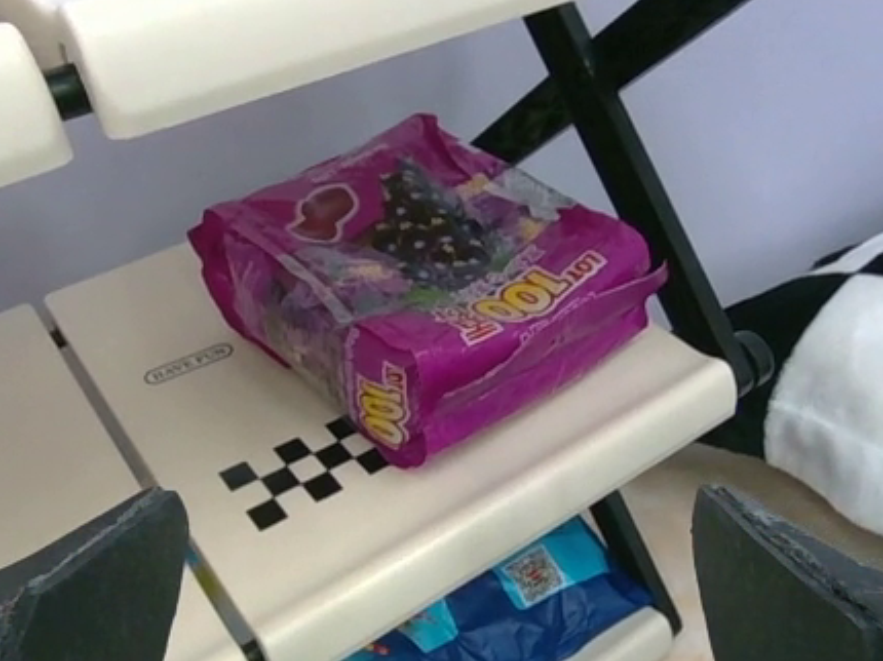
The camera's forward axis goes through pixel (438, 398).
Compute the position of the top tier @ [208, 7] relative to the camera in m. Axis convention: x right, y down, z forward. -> -0.043, -0.074, 0.166
